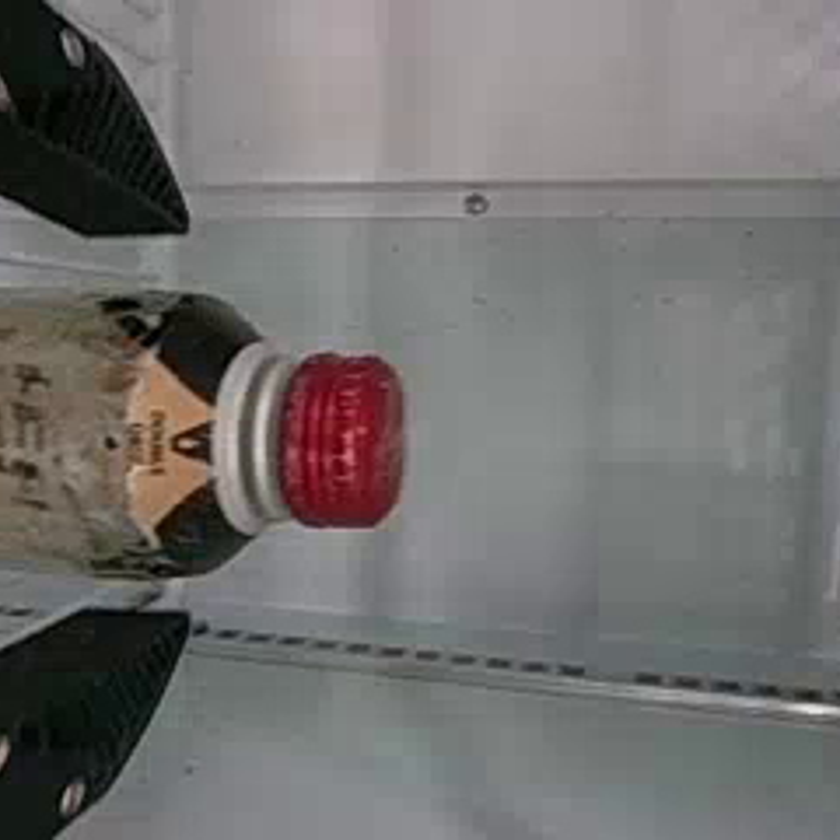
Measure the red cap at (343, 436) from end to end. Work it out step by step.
Real size ≈ 3.4 cm
Edges: (339, 528), (348, 360)
Size in pixels = sqrt((348 - 339)^2 + (528 - 360)^2) = 168 px
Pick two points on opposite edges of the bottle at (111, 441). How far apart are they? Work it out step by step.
Real size ≈ 5.8 cm
Edges: (111, 295), (111, 575)
Size in pixels = 575 - 295 = 280 px
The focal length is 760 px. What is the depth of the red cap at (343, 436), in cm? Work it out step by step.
Depth = focal length * real size / size in pixels = 760 * 3.4 / 168 = 15.4 cm
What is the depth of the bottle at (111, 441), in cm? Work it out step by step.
Depth = focal length * real size / size in pixels = 760 * 5.8 / 280 = 15.7 cm
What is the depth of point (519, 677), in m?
0.28
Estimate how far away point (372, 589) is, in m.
0.33
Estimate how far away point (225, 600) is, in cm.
33.8
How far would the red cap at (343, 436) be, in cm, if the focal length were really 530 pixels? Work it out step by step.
Depth = focal length * real size / size in pixels = 530 * 3.4 / 168 = 10.7 cm
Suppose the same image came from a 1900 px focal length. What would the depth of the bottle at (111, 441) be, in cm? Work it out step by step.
Depth = focal length * real size / size in pixels = 1900 * 5.8 / 280 = 39.4 cm
